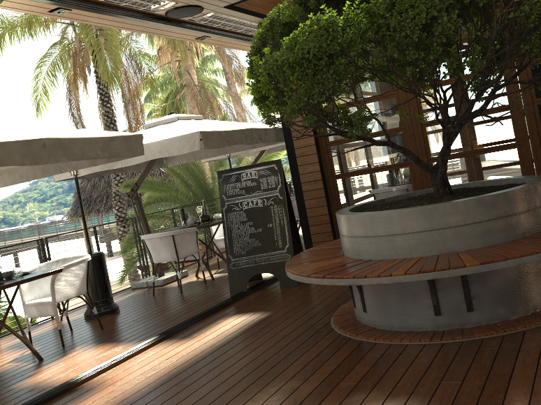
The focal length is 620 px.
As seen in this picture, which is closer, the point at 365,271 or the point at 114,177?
the point at 365,271

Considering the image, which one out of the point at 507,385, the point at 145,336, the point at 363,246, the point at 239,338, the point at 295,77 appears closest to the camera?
the point at 507,385

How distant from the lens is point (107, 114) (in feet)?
50.2

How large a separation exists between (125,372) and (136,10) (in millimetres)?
3227

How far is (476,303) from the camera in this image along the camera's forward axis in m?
4.06

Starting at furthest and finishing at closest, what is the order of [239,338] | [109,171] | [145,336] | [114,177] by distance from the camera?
1. [114,177]
2. [109,171]
3. [145,336]
4. [239,338]

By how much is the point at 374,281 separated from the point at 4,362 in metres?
3.83

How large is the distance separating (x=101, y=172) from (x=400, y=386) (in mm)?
6524

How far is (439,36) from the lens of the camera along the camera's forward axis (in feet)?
11.0

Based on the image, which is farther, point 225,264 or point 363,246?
point 225,264

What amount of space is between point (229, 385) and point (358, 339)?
3.24 ft

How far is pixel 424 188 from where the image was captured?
771 centimetres

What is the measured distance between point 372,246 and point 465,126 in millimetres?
3650

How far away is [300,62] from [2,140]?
2.43 m

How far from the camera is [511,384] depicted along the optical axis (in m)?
3.10

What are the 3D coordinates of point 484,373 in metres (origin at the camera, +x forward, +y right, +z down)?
(3.30, 1.13, 0.91)

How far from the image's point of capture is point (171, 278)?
8.79 metres

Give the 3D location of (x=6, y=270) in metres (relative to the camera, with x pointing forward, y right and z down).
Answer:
(49.16, -20.58, 5.29)

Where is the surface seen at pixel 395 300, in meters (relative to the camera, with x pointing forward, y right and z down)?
(4.29, 0.87, 0.68)

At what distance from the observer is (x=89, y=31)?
1359 centimetres

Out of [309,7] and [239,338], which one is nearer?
[309,7]

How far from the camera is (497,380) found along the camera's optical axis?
319 centimetres

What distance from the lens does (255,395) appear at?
3667 mm
